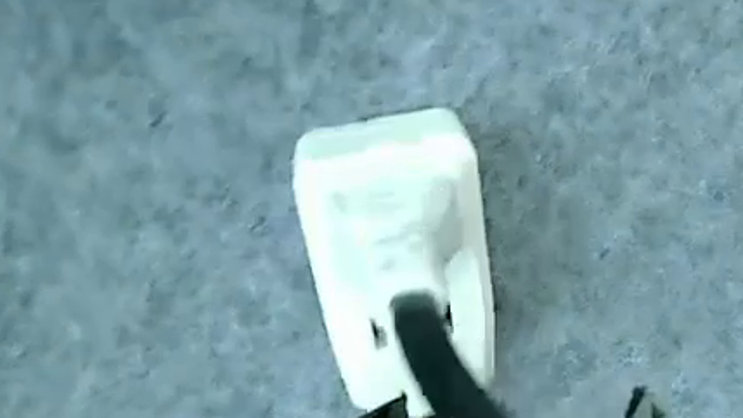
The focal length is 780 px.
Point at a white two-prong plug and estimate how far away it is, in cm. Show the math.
Pixel: (387, 186)
Endpoints: (316, 281), (487, 252)
Apparent size = sqrt((487 - 316)^2 + (281 - 252)^2) = 173 px
True size: about 2.9 cm
Distance from the camera = focal length * true size / apparent size = 780 * 2.9 / 173 = 13.1 cm
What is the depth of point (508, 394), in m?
0.177
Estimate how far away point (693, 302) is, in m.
0.172
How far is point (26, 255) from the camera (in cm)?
13.9
